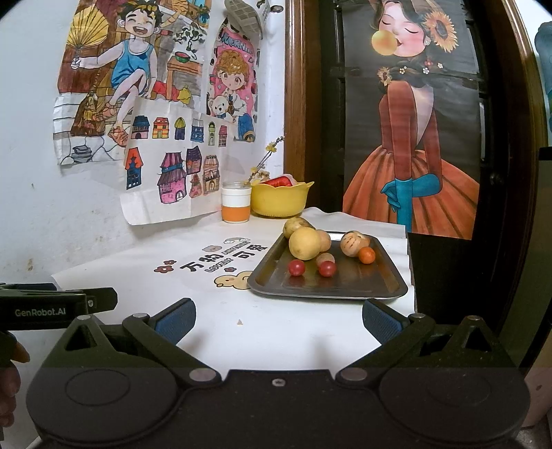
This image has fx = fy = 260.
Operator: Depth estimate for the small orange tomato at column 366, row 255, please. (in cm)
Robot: About 41.0 centimetres
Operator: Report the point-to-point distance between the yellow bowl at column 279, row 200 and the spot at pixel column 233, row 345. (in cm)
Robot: About 54.0 centimetres
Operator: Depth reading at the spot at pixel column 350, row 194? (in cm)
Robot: About 104.3 centimetres
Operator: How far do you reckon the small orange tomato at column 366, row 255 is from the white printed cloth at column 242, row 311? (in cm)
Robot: About 23.5 centimetres
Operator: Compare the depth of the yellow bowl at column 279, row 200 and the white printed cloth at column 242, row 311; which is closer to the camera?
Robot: The white printed cloth
